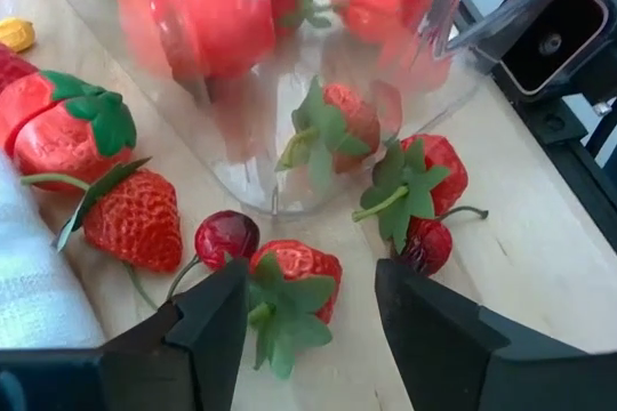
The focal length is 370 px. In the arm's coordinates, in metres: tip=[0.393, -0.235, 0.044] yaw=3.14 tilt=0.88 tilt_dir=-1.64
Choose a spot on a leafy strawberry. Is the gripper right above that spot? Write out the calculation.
Leafy strawberry: pixel (297, 274)
Going straight down, the gripper lands at: (312, 276)
Error right in the picture ≈ -0.004 m
Error up in the picture ≈ 0.001 m
Picture right, in the arm's axes = (cos(yaw), sin(yaw)) = (cos(3.14), sin(3.14)) = (-1.000, 0.002)
Picture up, in the arm's axes = (-sin(yaw), cos(yaw)) = (-0.002, -1.000)
Move = error right * picture right + error up * picture up = -0.004 * (-1.000, 0.002) + 0.001 * (-0.002, -1.000) = (0.004, -0.001) m
Goal = tip + move = (0.393, -0.235) + (0.004, -0.001) = (0.397, -0.236) m
Length of the move = sqrt(0.004^2 + (-0.001)^2) = 0.004 m
Lined up (within 0.02 m)? 0.004 < 0.02, so yes
